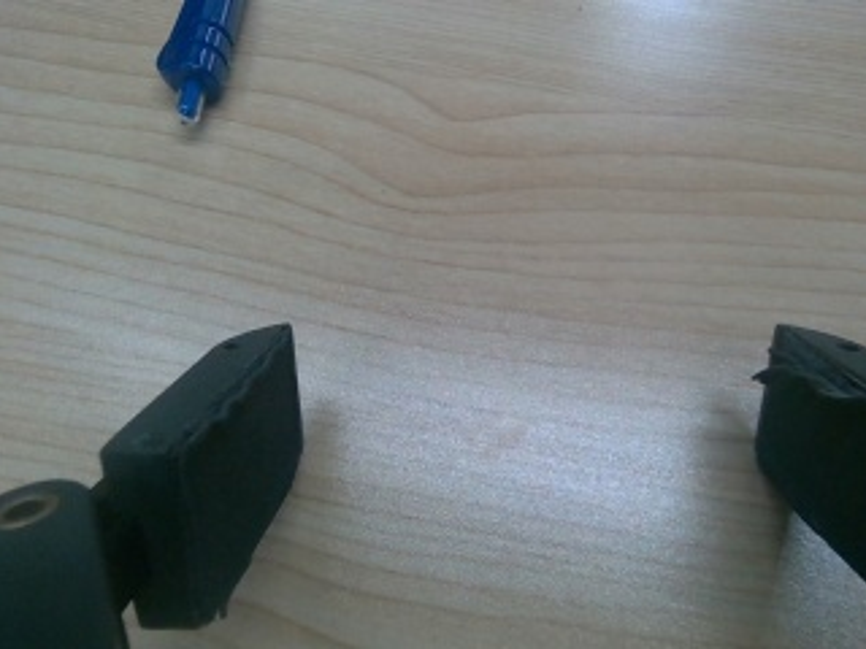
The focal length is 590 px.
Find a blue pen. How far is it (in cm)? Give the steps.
Location: (193, 60)
Edge pixels: (163, 49), (228, 65)
Size in the image = √((228 − 163)² + (65 − 49)²) = 67 px
True size ≈ 1.5 cm
Distance from the camera = focal length × true size ÷ size in the image = 590 × 1.5 ÷ 67 = 13.2 cm
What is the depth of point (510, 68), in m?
0.148
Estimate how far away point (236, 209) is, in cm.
12.7
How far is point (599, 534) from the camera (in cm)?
9.6
